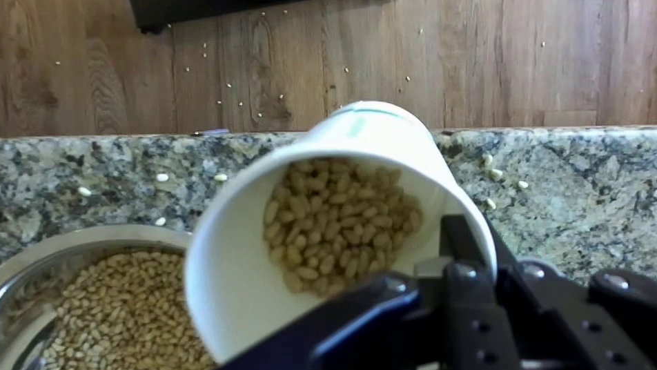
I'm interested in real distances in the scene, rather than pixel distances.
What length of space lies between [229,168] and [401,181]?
23.5 cm

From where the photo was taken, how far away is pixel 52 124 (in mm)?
1265

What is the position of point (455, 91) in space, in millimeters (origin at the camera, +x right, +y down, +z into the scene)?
(325, -240, 1278)

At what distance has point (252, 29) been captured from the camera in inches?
49.20

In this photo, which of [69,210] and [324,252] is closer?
[324,252]

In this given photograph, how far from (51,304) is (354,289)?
334 millimetres

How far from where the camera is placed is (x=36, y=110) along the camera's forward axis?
1.260m

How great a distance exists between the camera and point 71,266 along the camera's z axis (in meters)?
0.363

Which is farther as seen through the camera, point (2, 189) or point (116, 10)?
point (116, 10)

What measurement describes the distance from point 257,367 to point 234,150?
32.4 centimetres

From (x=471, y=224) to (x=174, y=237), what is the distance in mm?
229

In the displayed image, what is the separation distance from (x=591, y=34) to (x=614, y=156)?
103.7 centimetres

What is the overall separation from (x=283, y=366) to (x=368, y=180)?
0.114 m

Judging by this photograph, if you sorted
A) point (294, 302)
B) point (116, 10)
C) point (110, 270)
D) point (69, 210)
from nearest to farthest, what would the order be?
point (294, 302) < point (110, 270) < point (69, 210) < point (116, 10)

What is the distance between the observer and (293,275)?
0.638 ft

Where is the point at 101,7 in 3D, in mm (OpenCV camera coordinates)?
(-520, -411, 1233)

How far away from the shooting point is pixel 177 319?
39.7 cm

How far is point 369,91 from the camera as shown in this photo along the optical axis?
1273mm

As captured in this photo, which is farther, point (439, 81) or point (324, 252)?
point (439, 81)

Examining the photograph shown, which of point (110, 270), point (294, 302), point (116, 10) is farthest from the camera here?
point (116, 10)

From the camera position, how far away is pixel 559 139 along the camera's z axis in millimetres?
412

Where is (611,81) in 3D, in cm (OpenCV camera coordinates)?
(75.1, -27.4, 128.9)

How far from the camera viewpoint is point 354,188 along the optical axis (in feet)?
0.650
